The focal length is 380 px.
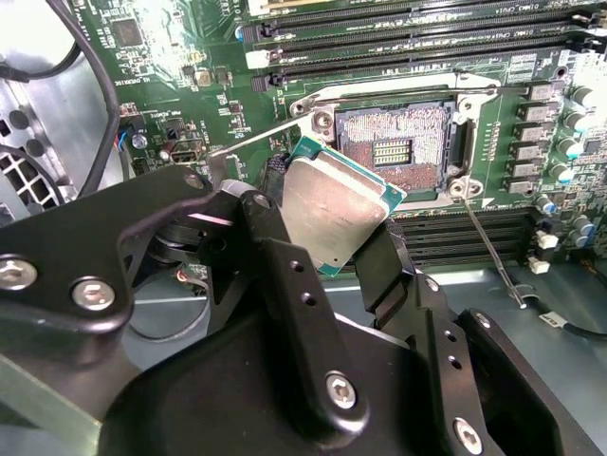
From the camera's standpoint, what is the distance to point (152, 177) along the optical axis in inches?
4.04

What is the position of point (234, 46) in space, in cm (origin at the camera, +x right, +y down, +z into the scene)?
(-3.1, -8.3, 17.3)

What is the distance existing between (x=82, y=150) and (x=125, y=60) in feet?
0.230

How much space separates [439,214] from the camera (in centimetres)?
22.4

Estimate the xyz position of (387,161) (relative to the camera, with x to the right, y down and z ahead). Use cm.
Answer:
(4.6, -3.4, 20.2)

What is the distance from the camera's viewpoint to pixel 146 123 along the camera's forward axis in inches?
7.70

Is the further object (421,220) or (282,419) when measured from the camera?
(421,220)

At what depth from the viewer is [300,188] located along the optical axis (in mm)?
143

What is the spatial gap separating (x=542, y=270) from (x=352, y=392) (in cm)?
20.8

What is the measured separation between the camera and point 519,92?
0.596 ft

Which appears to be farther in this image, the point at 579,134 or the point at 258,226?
the point at 579,134

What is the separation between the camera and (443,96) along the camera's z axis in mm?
182

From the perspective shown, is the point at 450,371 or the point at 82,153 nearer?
the point at 450,371

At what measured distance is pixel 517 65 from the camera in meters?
0.175

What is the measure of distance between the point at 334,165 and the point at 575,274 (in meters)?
0.197

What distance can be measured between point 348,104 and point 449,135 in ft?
0.182

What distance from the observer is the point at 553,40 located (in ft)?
0.547

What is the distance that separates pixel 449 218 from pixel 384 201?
3.91 inches

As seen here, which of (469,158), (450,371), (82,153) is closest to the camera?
(450,371)

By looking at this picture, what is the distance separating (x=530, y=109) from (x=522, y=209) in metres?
0.064

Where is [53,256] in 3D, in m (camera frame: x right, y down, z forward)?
(-0.045, 0.006, 0.068)

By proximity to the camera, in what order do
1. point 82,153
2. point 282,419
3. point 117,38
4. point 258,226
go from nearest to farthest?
point 282,419 → point 258,226 → point 117,38 → point 82,153

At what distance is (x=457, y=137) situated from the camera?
0.194m
